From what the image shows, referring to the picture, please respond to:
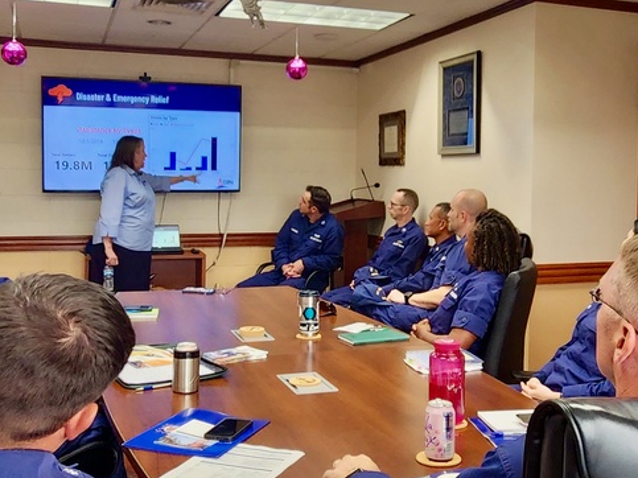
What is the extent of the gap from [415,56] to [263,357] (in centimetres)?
408

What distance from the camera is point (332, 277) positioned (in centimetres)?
669

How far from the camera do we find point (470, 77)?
5.31 meters

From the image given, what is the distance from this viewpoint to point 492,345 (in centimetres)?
322

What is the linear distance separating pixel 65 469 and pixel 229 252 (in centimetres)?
613

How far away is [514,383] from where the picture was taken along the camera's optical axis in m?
3.33

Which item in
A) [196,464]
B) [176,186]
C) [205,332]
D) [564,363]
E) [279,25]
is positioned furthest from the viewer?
[176,186]

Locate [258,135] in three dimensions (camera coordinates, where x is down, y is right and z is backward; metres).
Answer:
(-0.97, -0.56, -7.25)

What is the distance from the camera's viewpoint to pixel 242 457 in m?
1.75

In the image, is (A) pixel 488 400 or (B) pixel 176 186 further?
(B) pixel 176 186

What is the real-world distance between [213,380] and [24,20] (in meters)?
4.33

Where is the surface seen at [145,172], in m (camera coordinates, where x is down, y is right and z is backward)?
(-0.58, -1.51, -6.85)

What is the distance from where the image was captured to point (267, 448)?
1.81m

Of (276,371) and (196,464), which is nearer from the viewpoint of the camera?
(196,464)

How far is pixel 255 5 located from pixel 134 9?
59.6 inches

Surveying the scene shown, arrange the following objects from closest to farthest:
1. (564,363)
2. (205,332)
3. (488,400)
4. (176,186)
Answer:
(488,400), (564,363), (205,332), (176,186)

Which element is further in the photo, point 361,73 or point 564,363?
point 361,73

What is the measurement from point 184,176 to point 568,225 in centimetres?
351

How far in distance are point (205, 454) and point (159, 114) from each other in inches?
214

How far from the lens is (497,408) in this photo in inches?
82.5

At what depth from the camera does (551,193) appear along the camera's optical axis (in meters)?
4.76

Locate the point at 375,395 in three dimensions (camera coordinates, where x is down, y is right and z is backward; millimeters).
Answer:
(441, 162, -2210)

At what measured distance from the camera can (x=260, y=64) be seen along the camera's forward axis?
23.5 feet
